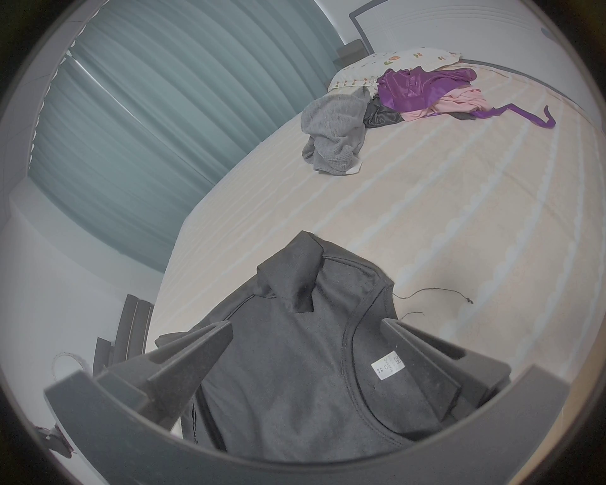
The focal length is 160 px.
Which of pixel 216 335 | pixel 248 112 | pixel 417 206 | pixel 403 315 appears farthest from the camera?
pixel 248 112

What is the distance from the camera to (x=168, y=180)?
1.203 m

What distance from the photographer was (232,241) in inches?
17.11

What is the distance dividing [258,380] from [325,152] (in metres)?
0.402

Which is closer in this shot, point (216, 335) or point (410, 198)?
point (216, 335)

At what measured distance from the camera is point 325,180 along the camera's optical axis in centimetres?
33.7

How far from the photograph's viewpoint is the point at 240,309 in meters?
0.279

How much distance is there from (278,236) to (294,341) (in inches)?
7.70

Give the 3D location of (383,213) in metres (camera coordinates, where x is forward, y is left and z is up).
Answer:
(0.220, -0.116, 0.043)

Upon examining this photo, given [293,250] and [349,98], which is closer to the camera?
[293,250]

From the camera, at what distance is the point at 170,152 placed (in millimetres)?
1047

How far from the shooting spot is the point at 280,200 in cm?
39.5

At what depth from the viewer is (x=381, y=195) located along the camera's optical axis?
236 mm

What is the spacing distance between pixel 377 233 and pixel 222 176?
5.108ft

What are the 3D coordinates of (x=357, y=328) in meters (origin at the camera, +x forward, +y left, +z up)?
(0.164, -0.061, -0.095)

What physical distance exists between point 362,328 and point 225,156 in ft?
5.172

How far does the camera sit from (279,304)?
23.7cm

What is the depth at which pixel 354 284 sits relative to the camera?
19.0cm

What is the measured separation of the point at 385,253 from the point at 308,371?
171 mm

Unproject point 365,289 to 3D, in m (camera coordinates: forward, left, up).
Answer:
(0.180, -0.073, -0.054)

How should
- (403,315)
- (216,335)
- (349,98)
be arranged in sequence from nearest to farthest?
(216,335) → (403,315) → (349,98)

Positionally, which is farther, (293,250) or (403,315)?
(293,250)

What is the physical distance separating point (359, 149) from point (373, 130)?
86 millimetres
